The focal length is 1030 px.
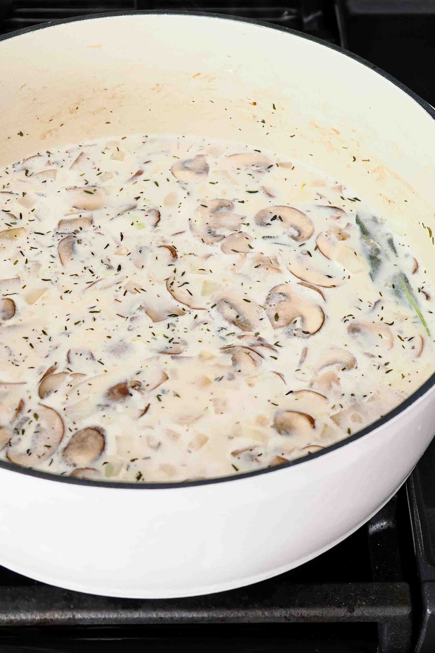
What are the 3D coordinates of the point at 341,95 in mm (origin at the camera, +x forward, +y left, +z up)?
(800, -97, 181)

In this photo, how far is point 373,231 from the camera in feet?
2.77

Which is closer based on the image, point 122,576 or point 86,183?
point 122,576

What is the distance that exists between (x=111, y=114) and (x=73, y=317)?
0.22 m

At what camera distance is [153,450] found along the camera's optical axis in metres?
0.66

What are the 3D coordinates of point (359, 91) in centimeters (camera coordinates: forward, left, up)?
(78, -11, 18)

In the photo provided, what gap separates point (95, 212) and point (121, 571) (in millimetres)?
359

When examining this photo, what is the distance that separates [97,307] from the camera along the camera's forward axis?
75 cm

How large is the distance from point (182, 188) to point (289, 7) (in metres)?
0.30

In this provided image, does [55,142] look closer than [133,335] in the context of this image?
No

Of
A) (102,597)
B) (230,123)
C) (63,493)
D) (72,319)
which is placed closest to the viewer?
(63,493)

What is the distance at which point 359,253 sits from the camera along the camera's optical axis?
2.68 ft

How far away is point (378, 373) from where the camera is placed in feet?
2.38

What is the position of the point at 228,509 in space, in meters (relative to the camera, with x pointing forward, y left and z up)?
(0.50, -0.01, -0.09)

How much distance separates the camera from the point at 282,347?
73 cm

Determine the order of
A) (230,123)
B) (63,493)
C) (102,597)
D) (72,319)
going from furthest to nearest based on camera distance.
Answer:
(230,123) → (72,319) → (102,597) → (63,493)

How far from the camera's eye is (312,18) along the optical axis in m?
1.01

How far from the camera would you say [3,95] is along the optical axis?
80 centimetres

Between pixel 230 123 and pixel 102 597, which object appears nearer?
pixel 102 597

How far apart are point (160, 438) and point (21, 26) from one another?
0.52m

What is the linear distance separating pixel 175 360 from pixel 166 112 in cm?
27

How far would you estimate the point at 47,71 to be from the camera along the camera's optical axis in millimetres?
810

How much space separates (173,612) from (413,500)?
17 cm
